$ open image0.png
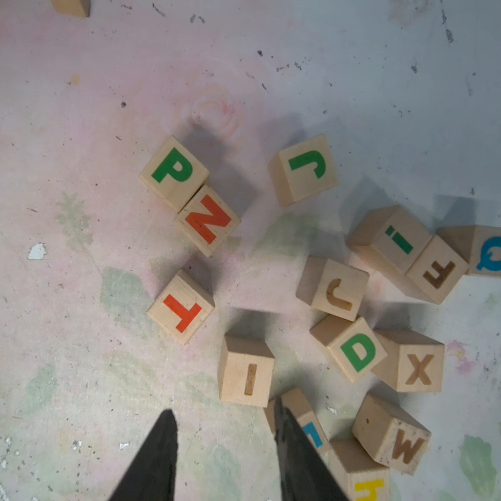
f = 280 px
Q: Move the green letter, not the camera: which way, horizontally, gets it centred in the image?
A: Right.
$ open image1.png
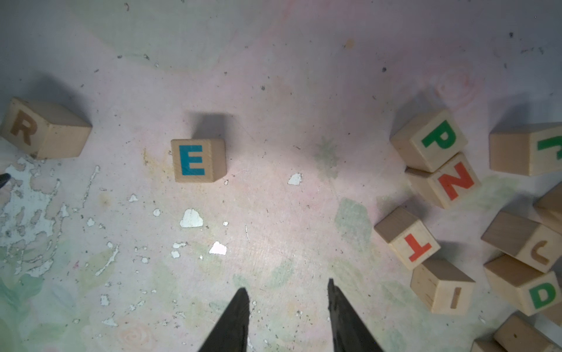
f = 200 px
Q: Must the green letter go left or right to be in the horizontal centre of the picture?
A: Left.
